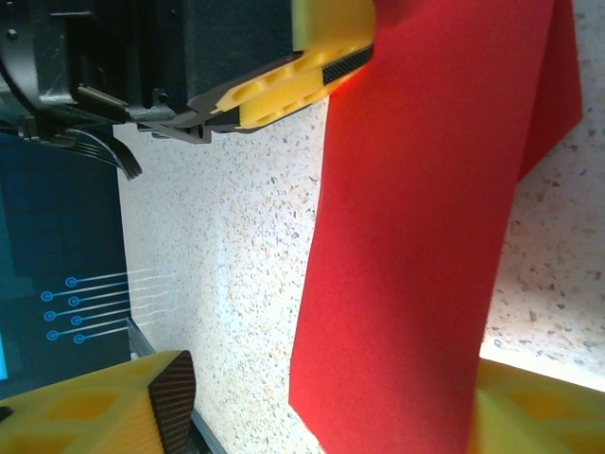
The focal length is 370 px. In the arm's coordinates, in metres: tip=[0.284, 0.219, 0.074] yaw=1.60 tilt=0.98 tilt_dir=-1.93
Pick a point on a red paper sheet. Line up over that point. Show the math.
Red paper sheet: at (427, 132)
Going straight down, the gripper lands at: (453, 314)
Error right in the image ≈ -0.012 m
Error up in the image ≈ 0.062 m
Image right, in the arm's axes = (cos(yaw), sin(yaw)) = (cos(1.60), sin(1.60)) = (-0.029, 1.000)
Image up, in the arm's axes = (-sin(yaw), cos(yaw)) = (-1.000, -0.029)
Move = error right · image right + error up · image up = -0.012 · (-0.029, 1.000) + 0.062 · (-1.000, -0.029) = (-0.062, -0.014) m
Target = tip + move = (0.284, 0.219) + (-0.062, -0.014) = (0.222, 0.205) m
Length of the move = √((-0.062)² + (-0.014)²) = 0.064 m
Lined up to begin with (within 0.02 m)? 0.064 ≥ 0.02, so no
